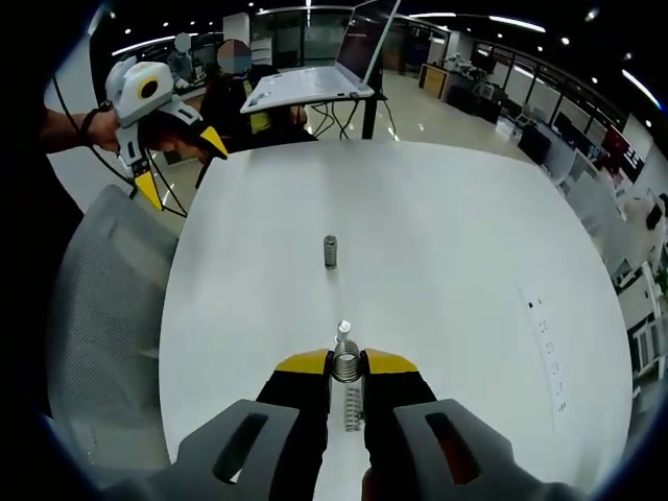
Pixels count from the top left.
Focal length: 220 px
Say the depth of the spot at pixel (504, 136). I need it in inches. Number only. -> 117.7
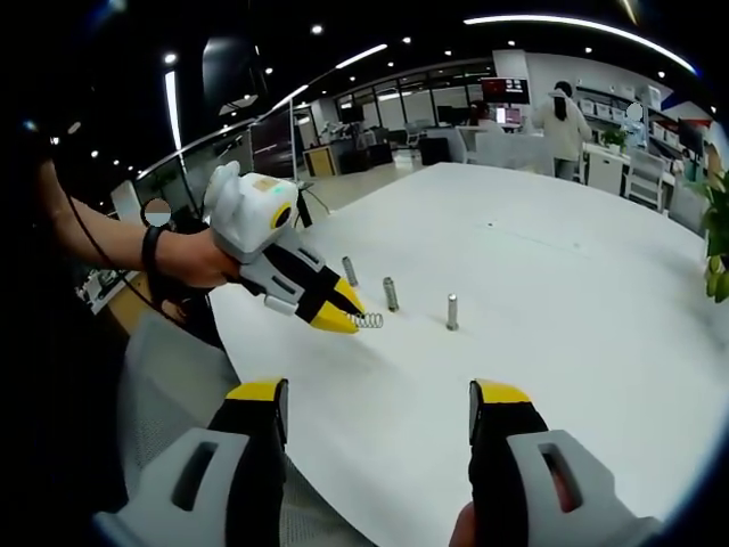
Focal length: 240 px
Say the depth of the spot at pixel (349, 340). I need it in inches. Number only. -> 13.3
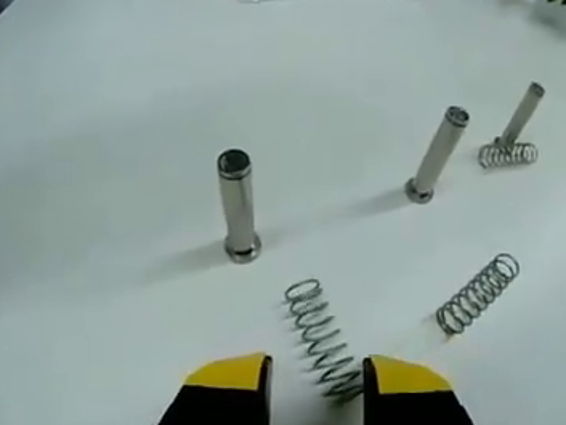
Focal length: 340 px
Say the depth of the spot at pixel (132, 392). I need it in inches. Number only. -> 4.6
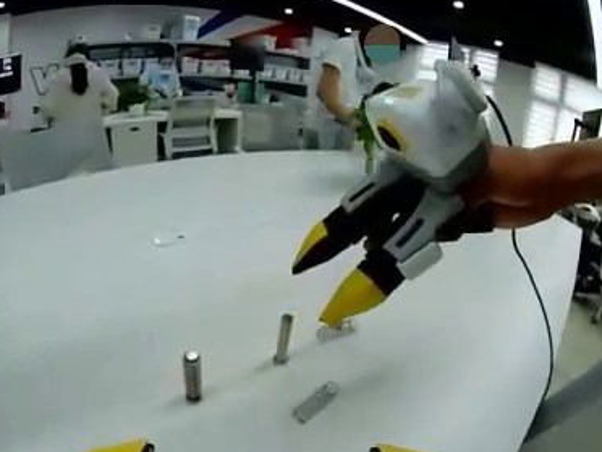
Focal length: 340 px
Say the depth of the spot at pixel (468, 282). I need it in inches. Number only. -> 22.5
